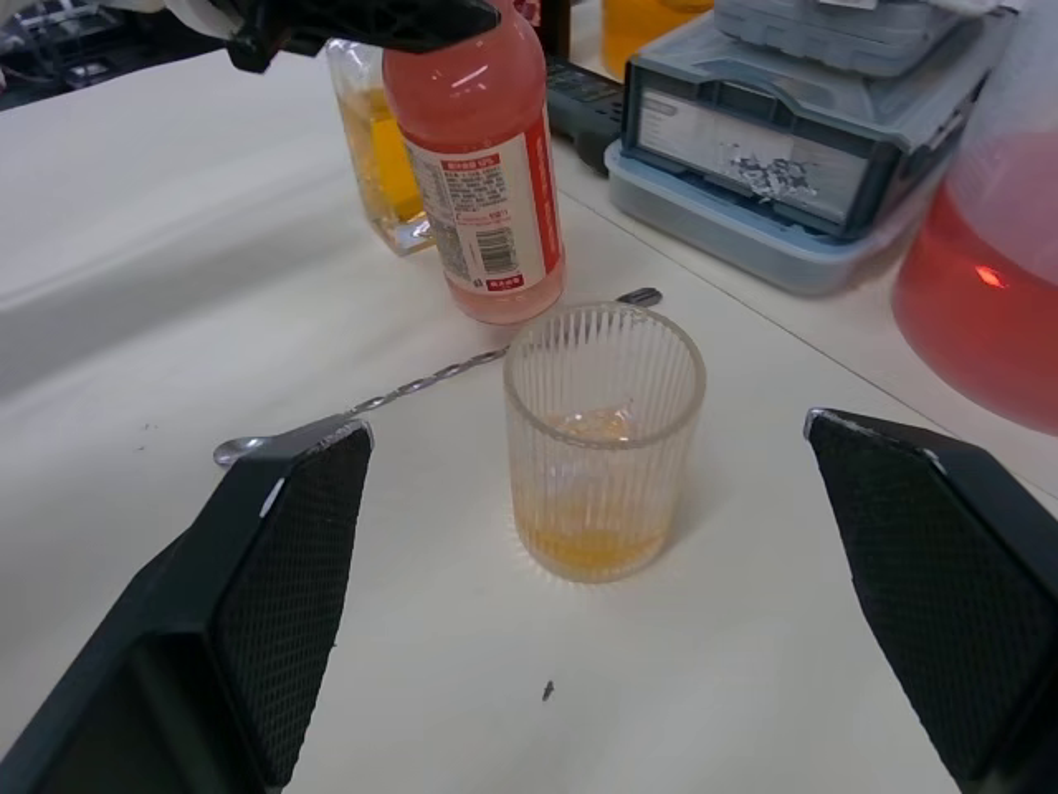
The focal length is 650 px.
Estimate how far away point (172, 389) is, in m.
0.332
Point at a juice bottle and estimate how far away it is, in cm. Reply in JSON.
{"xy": [465, 100], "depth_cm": 23.9}
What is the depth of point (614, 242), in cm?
41.7
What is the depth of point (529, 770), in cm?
21.8
